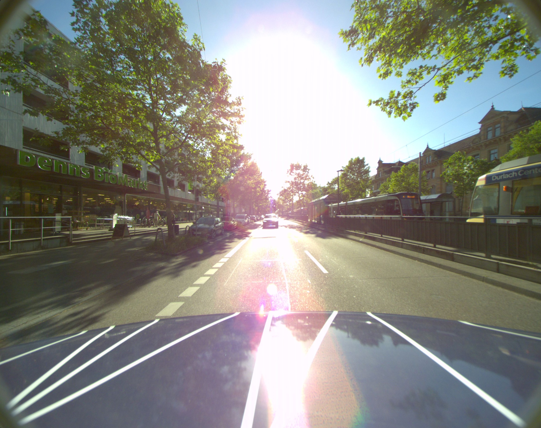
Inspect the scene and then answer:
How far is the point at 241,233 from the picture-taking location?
56.0 feet

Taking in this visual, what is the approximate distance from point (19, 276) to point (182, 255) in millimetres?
4182

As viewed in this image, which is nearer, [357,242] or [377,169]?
[357,242]

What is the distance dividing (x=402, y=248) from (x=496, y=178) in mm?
4793

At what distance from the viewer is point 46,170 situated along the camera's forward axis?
862cm

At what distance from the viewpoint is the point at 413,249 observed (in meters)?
6.48

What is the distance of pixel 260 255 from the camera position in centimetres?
800

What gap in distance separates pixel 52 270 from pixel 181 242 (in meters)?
4.21

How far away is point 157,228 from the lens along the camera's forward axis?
2009 centimetres

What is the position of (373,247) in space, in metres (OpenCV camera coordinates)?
(4.39, 1.36, 8.15)

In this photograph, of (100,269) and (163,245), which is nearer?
(100,269)

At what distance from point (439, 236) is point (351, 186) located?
33.9m

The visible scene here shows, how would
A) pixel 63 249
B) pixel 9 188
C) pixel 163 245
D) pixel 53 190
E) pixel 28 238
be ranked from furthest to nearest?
pixel 53 190 > pixel 9 188 > pixel 28 238 > pixel 63 249 > pixel 163 245

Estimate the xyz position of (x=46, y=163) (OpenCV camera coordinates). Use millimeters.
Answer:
(-10221, -2396, 8639)

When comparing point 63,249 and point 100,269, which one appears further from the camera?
point 63,249

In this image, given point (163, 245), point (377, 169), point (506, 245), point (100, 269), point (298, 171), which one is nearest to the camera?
point (506, 245)

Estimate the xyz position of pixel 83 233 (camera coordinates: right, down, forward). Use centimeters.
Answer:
(-1195, 111, 1207)

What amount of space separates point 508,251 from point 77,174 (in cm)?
1661

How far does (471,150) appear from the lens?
36731 mm

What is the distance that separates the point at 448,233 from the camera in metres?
5.35

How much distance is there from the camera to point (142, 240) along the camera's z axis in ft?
40.6

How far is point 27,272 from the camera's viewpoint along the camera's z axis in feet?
18.4

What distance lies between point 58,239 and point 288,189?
2973 centimetres
